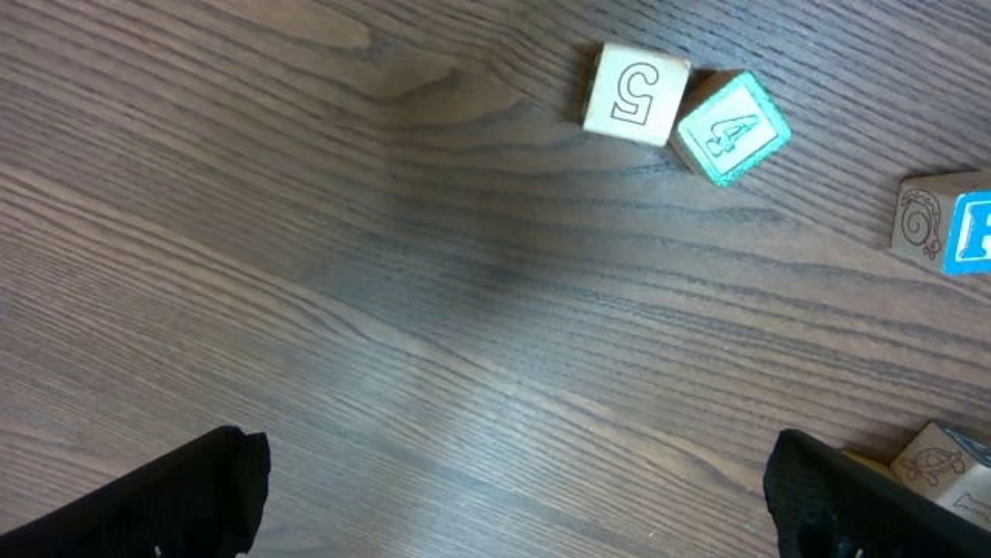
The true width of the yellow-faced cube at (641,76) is 1.2 inches.
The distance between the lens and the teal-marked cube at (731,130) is 6.9 inches.
